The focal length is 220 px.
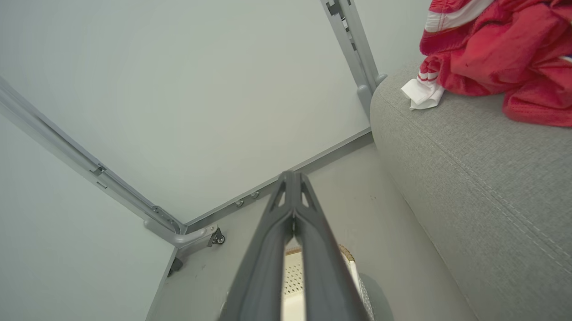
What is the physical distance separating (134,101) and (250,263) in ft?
2.82

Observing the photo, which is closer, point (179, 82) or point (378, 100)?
point (378, 100)

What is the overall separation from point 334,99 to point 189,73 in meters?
0.48

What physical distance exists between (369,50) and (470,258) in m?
0.64

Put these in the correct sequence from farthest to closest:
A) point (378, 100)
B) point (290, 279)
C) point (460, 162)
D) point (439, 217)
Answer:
point (290, 279) > point (378, 100) > point (439, 217) > point (460, 162)

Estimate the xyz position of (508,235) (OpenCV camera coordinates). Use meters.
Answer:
(0.196, 0.066, 0.188)

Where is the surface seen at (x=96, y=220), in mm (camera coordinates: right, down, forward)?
(-616, 195, 703)

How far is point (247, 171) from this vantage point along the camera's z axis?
90.1 cm

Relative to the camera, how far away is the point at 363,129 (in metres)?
0.82

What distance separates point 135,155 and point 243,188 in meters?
0.43

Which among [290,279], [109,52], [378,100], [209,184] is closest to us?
[378,100]

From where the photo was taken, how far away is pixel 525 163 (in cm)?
19.0

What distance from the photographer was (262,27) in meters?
0.64

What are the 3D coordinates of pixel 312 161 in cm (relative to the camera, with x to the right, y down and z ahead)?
(10.6, 0.4, 88.7)

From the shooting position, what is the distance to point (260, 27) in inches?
25.09

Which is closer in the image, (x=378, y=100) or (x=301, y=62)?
(x=378, y=100)

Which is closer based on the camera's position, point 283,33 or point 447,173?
point 447,173

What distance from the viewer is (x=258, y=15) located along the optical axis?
2.035ft

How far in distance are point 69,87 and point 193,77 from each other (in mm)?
407

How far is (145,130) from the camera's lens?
78.4 cm

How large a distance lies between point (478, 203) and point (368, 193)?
49.1cm

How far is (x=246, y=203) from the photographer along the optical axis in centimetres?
104.0

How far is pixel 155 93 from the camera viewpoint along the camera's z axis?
720 millimetres
